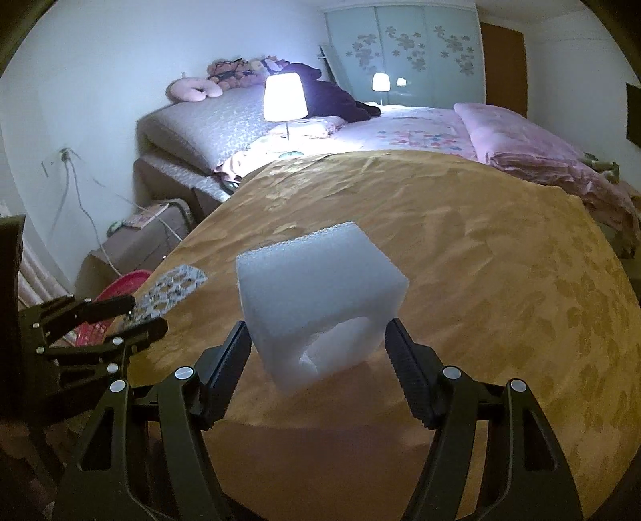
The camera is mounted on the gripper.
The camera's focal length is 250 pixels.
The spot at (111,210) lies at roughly 879 millimeters from the camera.
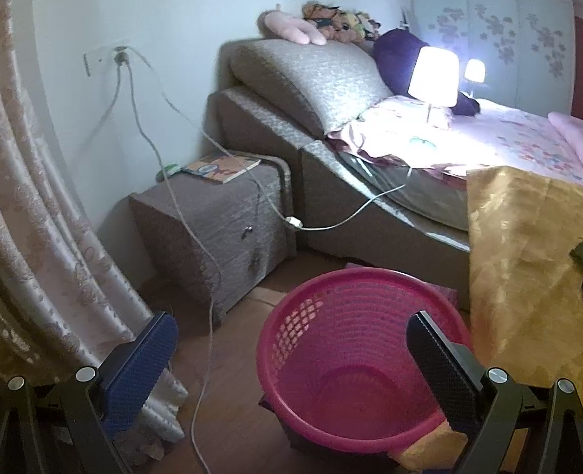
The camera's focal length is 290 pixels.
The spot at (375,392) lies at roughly 367 millimeters from the camera.
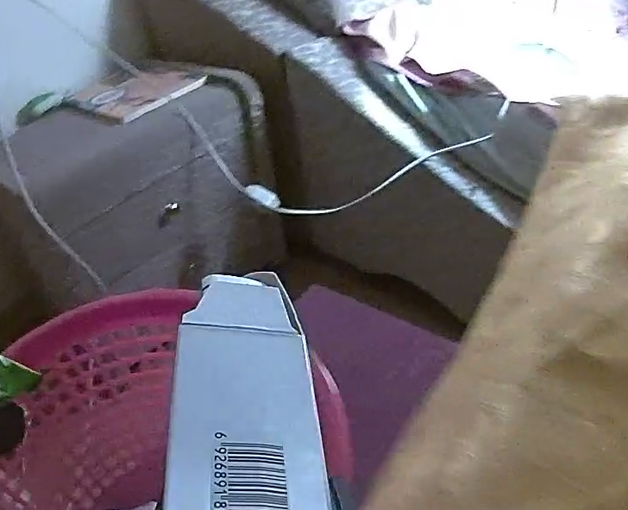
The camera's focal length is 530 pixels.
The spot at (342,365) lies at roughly 451 millimeters from the camera.
